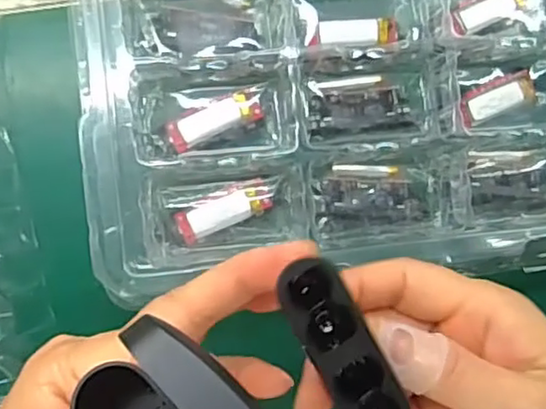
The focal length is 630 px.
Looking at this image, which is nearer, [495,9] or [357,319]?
[357,319]

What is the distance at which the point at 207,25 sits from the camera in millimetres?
305

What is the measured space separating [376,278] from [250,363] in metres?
0.06

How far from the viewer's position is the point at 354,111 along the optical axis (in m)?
0.31

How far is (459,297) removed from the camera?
0.22 metres

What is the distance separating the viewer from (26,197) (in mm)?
311

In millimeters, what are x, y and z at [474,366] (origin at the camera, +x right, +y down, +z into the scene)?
(66, 53, 203)

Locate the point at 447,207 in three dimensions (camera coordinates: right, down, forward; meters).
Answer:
(0.083, 0.002, 0.298)

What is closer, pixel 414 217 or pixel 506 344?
pixel 506 344

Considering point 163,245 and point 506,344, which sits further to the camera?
point 163,245

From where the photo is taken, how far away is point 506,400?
19.7 centimetres

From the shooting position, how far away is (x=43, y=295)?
0.31 m

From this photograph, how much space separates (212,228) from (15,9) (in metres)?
0.14

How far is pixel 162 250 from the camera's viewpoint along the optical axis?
0.28m

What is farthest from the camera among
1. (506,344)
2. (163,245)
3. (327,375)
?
(163,245)

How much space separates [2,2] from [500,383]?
0.28m

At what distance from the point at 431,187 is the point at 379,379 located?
132 millimetres

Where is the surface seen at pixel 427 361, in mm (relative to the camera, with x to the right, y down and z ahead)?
(51, 51, 204)

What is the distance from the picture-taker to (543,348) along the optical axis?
208 millimetres

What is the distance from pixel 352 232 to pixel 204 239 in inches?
2.74

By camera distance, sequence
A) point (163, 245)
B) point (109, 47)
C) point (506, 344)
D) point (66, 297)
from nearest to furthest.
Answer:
1. point (506, 344)
2. point (109, 47)
3. point (163, 245)
4. point (66, 297)

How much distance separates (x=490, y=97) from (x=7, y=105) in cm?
23.7

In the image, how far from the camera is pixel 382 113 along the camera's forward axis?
313 mm
